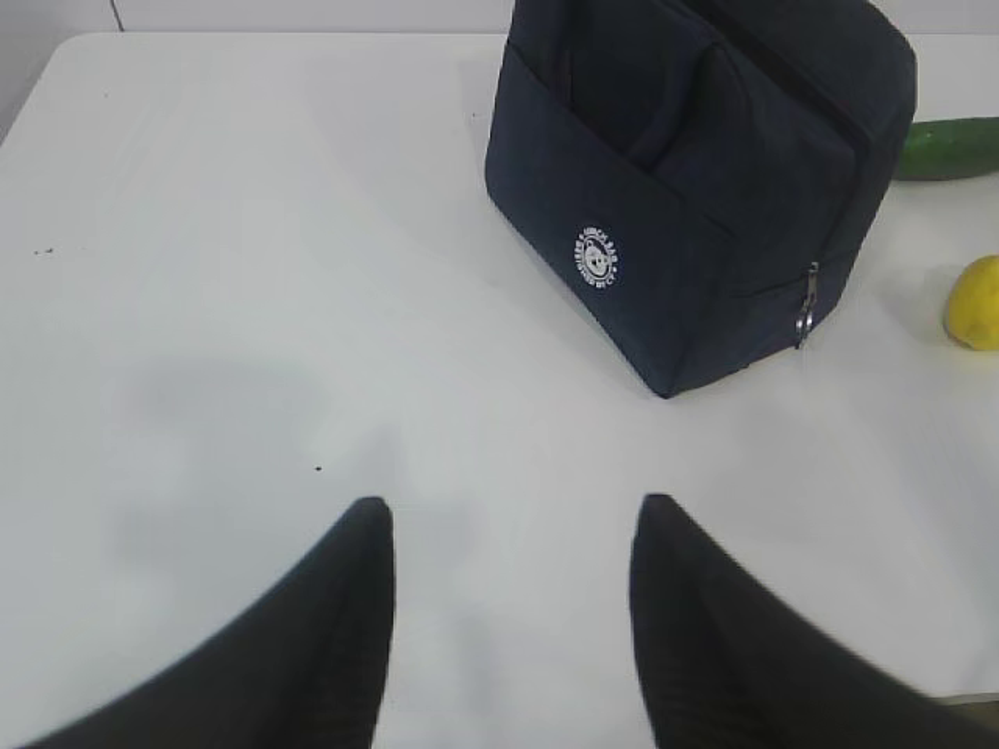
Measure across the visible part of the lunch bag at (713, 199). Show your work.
Actual size: about 23.9 cm
Endpoints: (492, 199), (882, 199)
Size in the image = 882 - 492 = 390 px
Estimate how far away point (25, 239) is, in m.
0.489
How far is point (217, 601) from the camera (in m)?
0.352
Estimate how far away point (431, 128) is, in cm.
58.2
